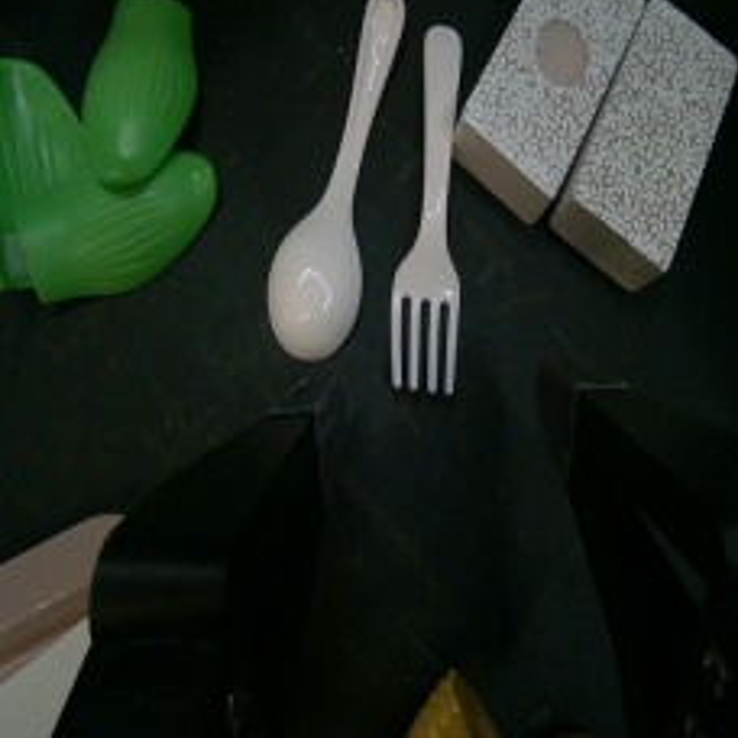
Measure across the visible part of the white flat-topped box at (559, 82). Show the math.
Actual size ≈ 3.9 cm
Opposite edges: (496, 50), (601, 103)
Size in the image = √((601 - 496)² + (103 - 50)²) = 118 px
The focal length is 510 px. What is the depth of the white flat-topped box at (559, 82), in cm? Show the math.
Distance from the camera = focal length · actual size / size in the image = 510 · 3.9 / 118 = 16.9 cm
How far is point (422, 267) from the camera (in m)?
0.178
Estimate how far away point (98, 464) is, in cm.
16.4
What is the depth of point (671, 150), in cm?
17.8
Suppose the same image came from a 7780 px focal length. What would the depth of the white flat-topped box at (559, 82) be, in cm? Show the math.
Distance from the camera = focal length · actual size / size in the image = 7780 · 3.9 / 118 = 257.1 cm
